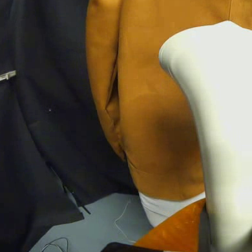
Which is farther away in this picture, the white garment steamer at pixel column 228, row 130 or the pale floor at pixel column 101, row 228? the pale floor
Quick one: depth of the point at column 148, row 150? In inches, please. 12.3 inches
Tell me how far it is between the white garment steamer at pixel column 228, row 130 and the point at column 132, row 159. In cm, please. 25.5 centimetres
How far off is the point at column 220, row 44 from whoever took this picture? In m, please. 0.104 metres
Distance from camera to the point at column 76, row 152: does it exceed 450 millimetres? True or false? true
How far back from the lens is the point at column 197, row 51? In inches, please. 4.3 inches
